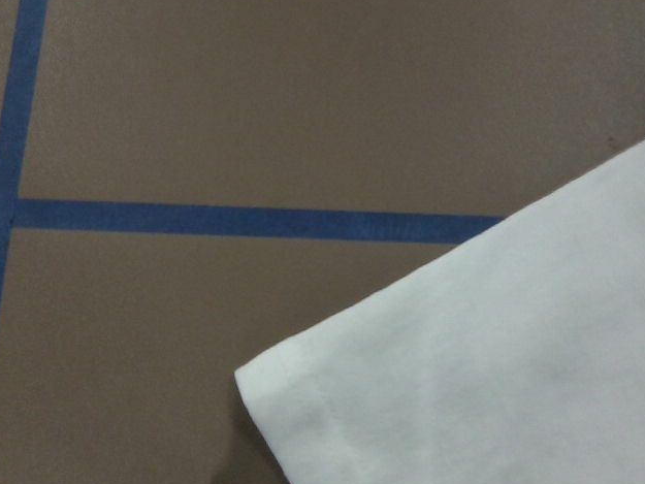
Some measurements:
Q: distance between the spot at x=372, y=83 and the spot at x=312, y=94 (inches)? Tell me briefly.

The 3D distance between the spot at x=372, y=83 and the spot at x=312, y=94 comes to 0.8 in.

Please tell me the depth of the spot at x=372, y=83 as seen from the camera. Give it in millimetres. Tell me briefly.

Seen from the camera, the spot at x=372, y=83 lies at a depth of 167 mm.

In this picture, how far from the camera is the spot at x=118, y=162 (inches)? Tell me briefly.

The camera sees the spot at x=118, y=162 at a depth of 6.3 in.

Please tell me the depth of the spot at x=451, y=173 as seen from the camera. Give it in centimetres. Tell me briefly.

The camera is separated from the spot at x=451, y=173 by 16.1 cm.

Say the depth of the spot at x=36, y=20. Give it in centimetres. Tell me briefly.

The camera is separated from the spot at x=36, y=20 by 16.9 cm.

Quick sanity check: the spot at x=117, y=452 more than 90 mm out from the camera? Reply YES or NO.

YES

